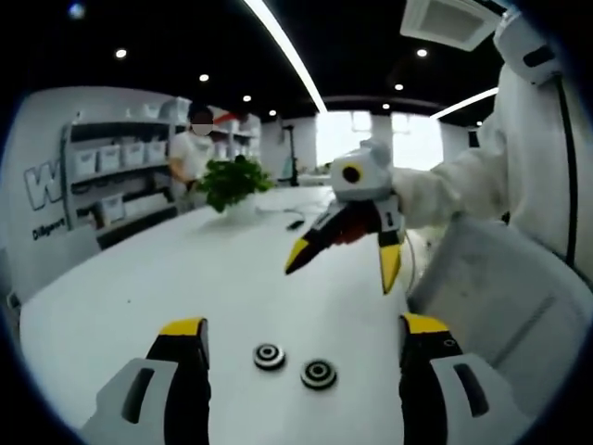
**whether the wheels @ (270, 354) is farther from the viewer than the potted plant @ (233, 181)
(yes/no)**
No.

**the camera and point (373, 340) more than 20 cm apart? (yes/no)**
Yes.

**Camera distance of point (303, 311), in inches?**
12.6 in, roughly.

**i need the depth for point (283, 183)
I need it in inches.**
Around 88.0 in.

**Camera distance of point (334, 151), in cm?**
Somewhere near 508.3 cm.

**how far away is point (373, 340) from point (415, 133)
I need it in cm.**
~585.7 cm

